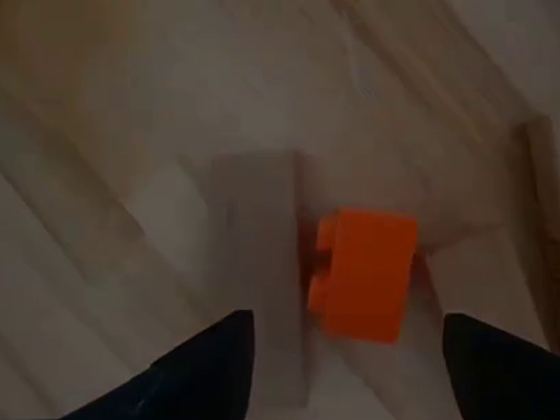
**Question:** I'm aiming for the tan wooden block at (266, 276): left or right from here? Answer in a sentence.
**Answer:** Measured against the claw, the tan wooden block at (266, 276) lies left.

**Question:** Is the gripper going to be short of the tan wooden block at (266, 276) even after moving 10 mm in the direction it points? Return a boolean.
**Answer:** True

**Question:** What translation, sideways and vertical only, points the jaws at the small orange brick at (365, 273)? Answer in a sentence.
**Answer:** Getting the TCP in line with the small orange brick at (365, 273) takes 3 mm to the right and 11 mm up.

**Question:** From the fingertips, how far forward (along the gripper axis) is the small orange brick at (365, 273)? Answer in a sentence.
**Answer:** The forward distance from the fingertips along the tool axis to the small orange brick at (365, 273) is 7 mm.

